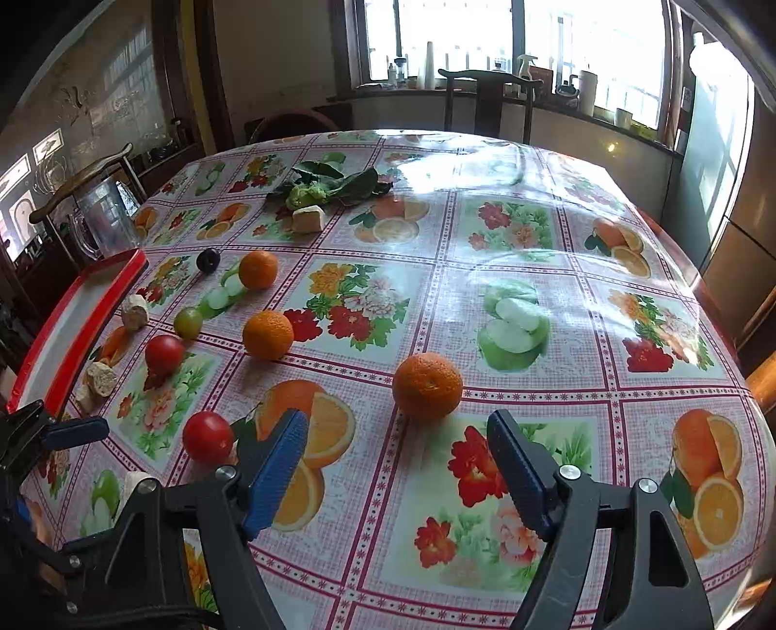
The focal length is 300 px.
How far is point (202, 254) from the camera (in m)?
0.262
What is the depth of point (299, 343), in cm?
20.4
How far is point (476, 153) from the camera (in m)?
0.388
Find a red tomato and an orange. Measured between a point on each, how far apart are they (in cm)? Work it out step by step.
Red tomato: pixel (208, 438), depth ≈ 13.1 cm
Orange: pixel (427, 384), depth ≈ 14.4 cm
Offset across the image ≈ 12.0 cm
Depth offset = 14.4 - 13.1 = 1.3 cm
Total distance = √(offset across the image² + depth offset²) = √(12.0² + 1.3²) = 12.1 cm
